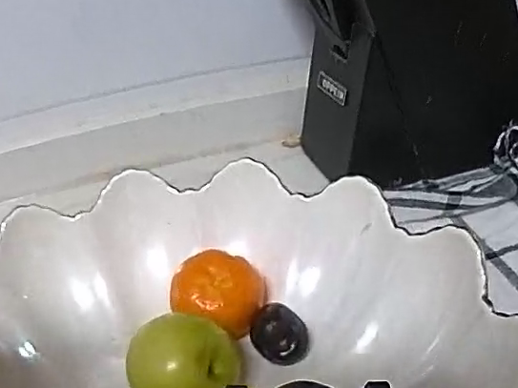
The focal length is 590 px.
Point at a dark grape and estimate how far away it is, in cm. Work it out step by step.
Position in the image: (279, 333)
Edge pixels: (257, 313), (302, 359)
Size in pixels = √((302 - 257)² + (359 - 313)²) = 64 px
True size ≈ 3.0 cm
Depth = focal length · true size / size in pixels = 590 · 3.0 / 64 = 27.7 cm
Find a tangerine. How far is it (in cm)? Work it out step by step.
Position in the image: (216, 290)
Edge pixels: (175, 270), (261, 308)
Size in pixels = √((261 - 175)² + (308 - 270)²) = 94 px
True size ≈ 4.6 cm
Depth = focal length · true size / size in pixels = 590 · 4.6 / 94 = 28.9 cm
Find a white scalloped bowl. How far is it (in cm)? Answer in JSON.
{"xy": [421, 278], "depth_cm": 26.3}
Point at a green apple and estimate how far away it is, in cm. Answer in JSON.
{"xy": [182, 364], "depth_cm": 23.2}
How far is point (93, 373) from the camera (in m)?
0.280
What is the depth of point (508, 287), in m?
0.330
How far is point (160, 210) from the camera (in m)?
0.306
